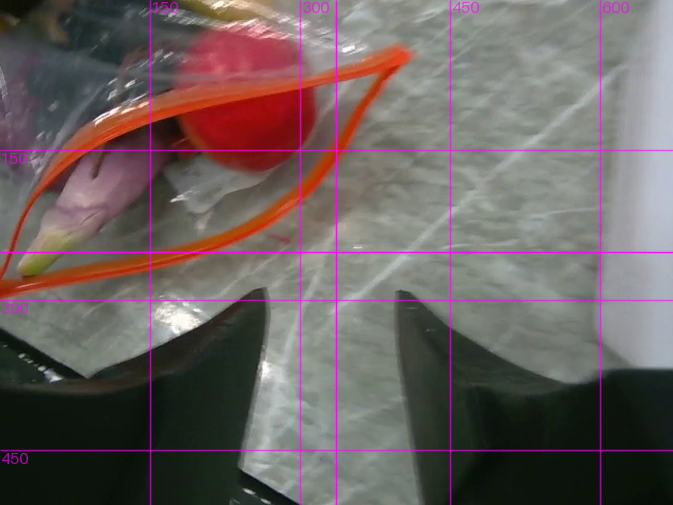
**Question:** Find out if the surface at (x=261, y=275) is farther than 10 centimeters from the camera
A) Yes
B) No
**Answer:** A

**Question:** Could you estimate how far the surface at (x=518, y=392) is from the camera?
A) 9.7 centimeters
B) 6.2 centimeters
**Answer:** B

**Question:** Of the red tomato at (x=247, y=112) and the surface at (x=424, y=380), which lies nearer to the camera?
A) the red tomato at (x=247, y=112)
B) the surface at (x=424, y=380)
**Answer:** B

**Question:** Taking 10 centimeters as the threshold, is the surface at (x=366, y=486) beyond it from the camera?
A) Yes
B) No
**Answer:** A

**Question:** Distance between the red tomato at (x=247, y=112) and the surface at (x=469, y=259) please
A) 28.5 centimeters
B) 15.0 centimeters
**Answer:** B

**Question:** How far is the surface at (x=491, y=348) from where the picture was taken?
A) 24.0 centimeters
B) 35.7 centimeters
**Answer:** A

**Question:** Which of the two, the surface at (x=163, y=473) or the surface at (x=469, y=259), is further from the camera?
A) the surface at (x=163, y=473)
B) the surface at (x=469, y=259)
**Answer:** B

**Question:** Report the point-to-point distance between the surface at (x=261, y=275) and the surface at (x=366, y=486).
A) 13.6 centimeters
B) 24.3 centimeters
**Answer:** A

